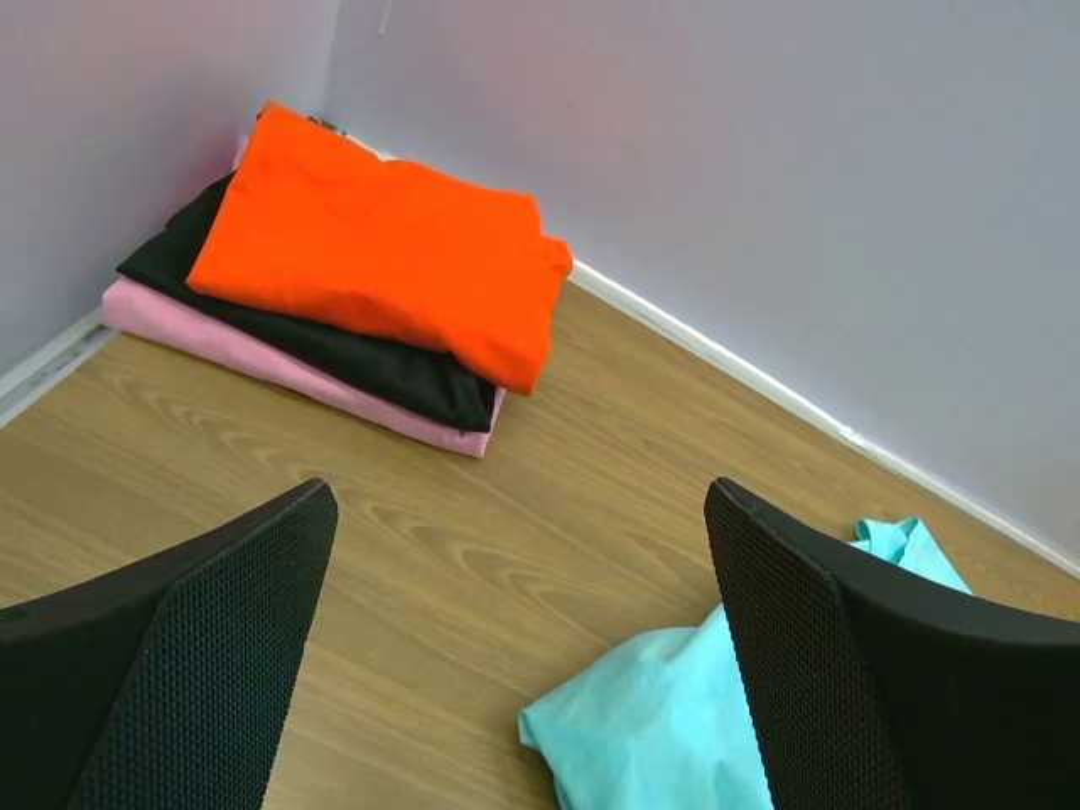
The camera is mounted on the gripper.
> Not the length, the width: how wide is the orange-red t-shirt? Tell me briefly.
Approximately 0.22 m.
> Compute the depth of the turquoise cloth in camera coordinates. Tell me briefly.
Roughly 0.33 m from the viewpoint.
> Looking at this photo, what's the depth of the orange-red t-shirt? Tell me briefly.
0.43 m, roughly.
> How long would a straight line from the turquoise cloth at <647, 733> to the orange-red t-shirt at <343, 237> be? Tell me briefly.
0.35 m or so.
